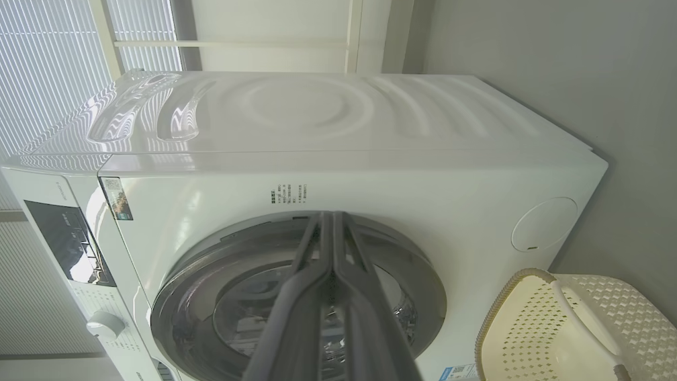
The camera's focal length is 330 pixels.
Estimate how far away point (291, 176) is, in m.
0.417
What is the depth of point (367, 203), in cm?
45.3
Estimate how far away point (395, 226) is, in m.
0.482
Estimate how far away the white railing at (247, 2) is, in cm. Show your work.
True size ≈ 92.8 cm
Opposite edges: (88, 2), (363, 2)
Size in pixels = 363 − 88 = 275 px
Depth = focal length × true size ÷ size in pixels = 330 × 92.8 ÷ 275 = 111.4 cm
